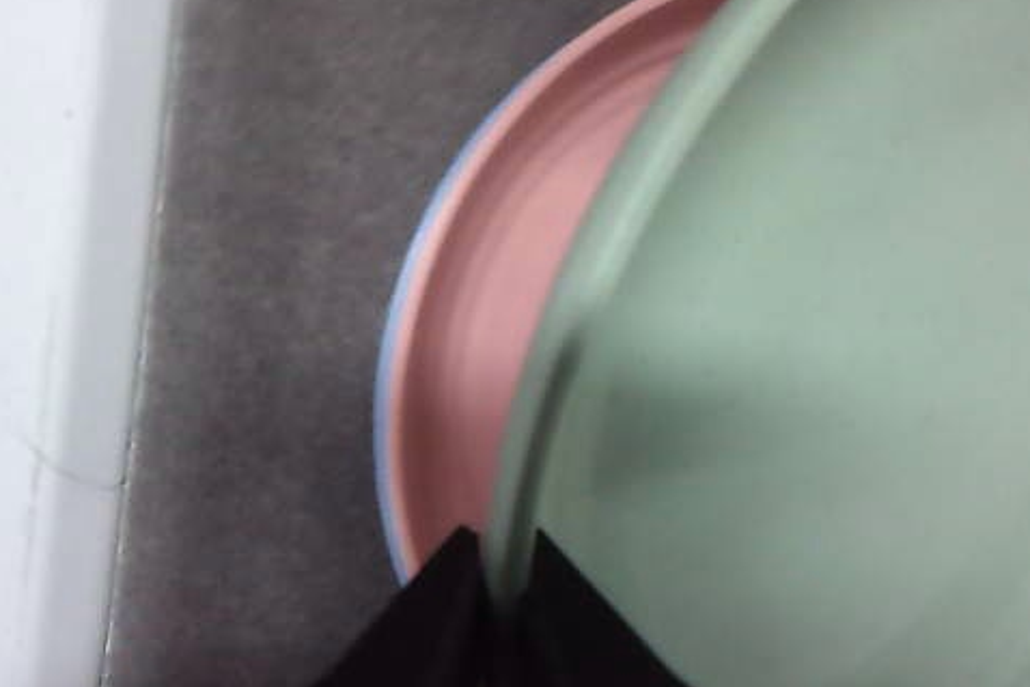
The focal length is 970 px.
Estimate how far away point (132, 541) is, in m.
0.215
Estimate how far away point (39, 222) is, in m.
0.202
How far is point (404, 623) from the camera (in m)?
0.095
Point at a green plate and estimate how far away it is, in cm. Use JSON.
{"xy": [837, 425], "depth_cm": 15.7}
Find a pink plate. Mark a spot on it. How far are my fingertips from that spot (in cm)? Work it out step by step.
Where the fingertips would meet: at (501, 559), depth ≈ 12.3 cm
Pink plate: at (488, 248), depth ≈ 21.5 cm
Forward = object depth - fingertip depth = 21.5 - 12.3 = 9.2 cm
Right of the fingertips ≈ -0.2 cm
Down from the fingertips ≈ -4.7 cm
Straight-line distance = √(forward² + right² + down²) = √(9.2² + (-0.2)² + (-4.7)²) = 10.3 cm
